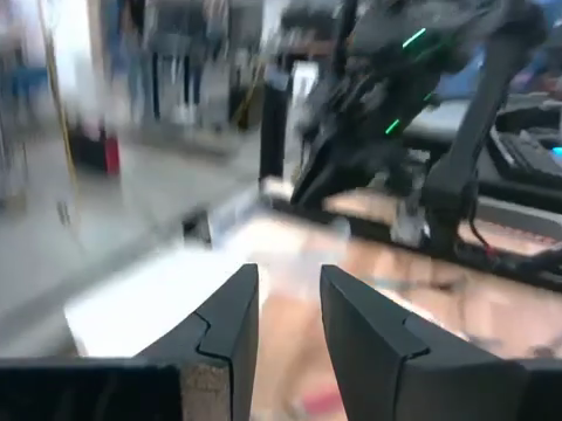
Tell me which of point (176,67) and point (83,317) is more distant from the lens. It's point (176,67).
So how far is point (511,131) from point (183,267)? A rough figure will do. It's about 4 ft.
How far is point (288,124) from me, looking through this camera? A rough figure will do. I'd estimate 7 ft.
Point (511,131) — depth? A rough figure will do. Approximately 4 ft.
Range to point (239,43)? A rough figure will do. About 15 ft from the camera.
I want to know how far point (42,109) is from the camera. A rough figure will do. I'd say 14 ft.
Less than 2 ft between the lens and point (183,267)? yes
